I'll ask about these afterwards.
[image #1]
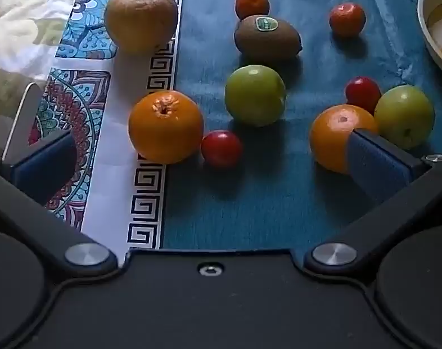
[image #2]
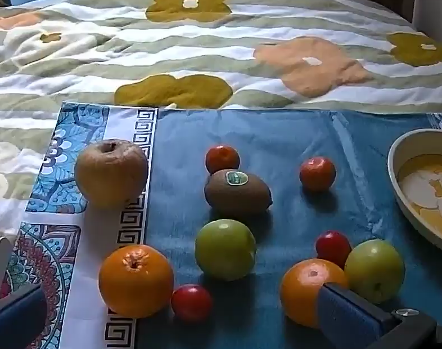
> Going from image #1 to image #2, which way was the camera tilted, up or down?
Up
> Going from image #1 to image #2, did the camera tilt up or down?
Up
